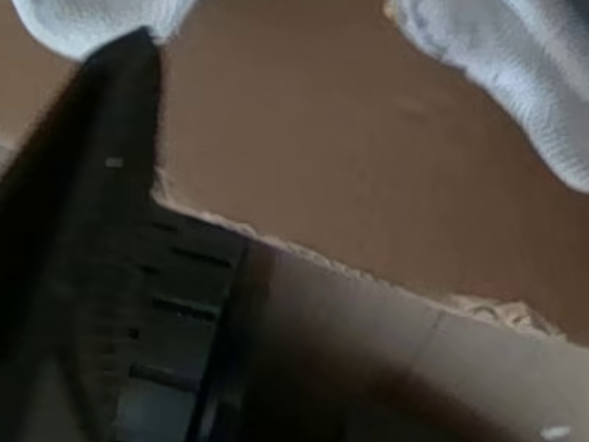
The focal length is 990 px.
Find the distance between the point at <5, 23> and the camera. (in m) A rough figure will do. 0.27 metres
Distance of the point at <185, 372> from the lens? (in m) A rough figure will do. 0.35 metres
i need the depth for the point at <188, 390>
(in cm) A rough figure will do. 35 centimetres
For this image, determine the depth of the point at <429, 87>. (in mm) 318 millimetres
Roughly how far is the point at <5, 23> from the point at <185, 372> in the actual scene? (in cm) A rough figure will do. 14 centimetres
